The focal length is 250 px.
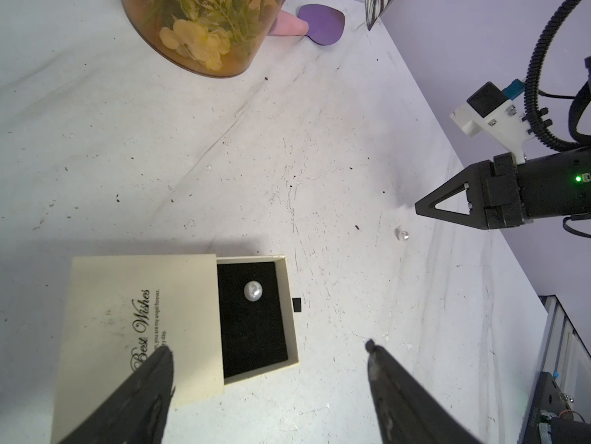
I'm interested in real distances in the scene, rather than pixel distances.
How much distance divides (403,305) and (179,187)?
0.281m

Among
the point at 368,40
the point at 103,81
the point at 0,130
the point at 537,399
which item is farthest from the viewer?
the point at 368,40

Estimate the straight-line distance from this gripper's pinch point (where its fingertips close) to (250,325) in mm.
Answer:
91

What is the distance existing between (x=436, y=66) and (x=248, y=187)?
0.567 metres

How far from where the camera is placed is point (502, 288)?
0.473 metres

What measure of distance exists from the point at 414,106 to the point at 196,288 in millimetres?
543

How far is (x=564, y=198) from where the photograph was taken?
0.255 m

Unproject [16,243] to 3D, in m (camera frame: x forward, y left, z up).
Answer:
(0.137, 0.171, -0.012)

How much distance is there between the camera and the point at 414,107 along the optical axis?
20.62 inches

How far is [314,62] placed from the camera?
38.0 cm

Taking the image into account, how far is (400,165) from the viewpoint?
41.8 cm

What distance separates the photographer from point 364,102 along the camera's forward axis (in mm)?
423

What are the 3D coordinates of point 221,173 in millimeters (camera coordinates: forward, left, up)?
(231, 72, 43)

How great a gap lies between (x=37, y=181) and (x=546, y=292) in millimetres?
848

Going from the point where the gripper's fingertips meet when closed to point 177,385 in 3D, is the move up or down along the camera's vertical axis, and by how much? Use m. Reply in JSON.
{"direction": "down", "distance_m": 0.035}

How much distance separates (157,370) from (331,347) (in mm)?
190

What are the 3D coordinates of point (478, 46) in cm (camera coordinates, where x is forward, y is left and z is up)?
(52.8, -36.1, 32.9)

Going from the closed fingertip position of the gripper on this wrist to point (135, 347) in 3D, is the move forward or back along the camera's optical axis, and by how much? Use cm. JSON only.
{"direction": "forward", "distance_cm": 3.2}

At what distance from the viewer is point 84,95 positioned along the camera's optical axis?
0.600 ft

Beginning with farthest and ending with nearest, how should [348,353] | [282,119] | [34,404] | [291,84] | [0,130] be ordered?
[291,84]
[282,119]
[348,353]
[0,130]
[34,404]

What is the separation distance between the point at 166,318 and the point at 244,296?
0.188 ft

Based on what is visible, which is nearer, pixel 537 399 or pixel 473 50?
pixel 537 399

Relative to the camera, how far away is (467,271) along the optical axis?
0.424 metres

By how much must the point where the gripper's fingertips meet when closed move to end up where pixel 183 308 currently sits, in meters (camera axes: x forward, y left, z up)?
(0.051, 0.060, 0.000)

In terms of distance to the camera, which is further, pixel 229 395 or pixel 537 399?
pixel 537 399

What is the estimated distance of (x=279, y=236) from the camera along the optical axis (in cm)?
24.5

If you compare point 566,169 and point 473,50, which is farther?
point 473,50
